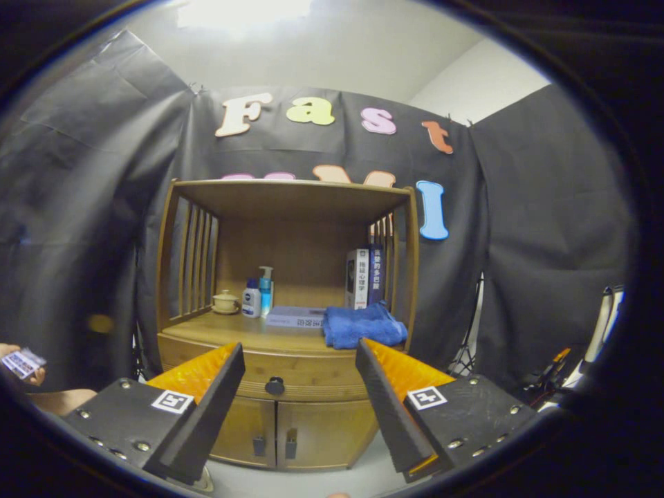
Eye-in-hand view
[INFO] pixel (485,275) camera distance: 105 cm
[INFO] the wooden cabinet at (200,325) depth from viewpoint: 47 cm
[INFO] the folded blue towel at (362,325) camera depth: 44 cm
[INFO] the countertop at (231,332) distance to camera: 46 cm
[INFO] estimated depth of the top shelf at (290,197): 55 cm
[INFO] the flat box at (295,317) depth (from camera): 59 cm
